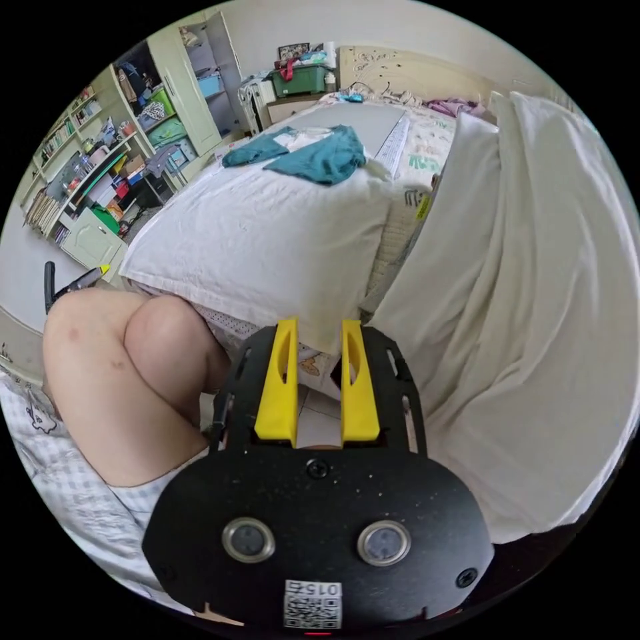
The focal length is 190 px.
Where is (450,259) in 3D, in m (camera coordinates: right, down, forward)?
(0.092, -0.044, 0.111)

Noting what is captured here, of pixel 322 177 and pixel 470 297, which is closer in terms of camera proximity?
pixel 470 297

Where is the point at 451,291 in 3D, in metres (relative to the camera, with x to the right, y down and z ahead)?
(0.090, -0.021, 0.111)

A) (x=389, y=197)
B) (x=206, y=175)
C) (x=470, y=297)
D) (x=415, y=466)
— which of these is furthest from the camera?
(x=206, y=175)

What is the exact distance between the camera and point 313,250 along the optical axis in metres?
0.236

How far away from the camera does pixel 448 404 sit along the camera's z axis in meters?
0.093

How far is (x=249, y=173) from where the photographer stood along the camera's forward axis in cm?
33.7

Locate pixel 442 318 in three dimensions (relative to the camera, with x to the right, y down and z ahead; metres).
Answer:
(0.085, -0.003, 0.115)

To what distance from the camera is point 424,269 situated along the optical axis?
0.125 metres

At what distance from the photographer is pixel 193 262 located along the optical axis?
0.838 ft

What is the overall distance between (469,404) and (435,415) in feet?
0.092

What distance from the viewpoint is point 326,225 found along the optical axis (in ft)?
0.817

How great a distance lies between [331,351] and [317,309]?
50 mm

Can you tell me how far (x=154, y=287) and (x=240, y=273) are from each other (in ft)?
0.654

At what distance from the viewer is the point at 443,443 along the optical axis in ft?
0.290

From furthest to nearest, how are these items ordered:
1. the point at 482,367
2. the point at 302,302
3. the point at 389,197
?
the point at 389,197 > the point at 302,302 > the point at 482,367

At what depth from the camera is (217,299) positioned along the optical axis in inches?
9.42

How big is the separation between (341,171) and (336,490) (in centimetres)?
43.0

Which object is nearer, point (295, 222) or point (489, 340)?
point (489, 340)

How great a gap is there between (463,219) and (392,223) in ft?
0.539

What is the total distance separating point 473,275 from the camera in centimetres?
9.8

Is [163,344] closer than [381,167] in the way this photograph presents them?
Yes

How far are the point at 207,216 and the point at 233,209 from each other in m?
0.057
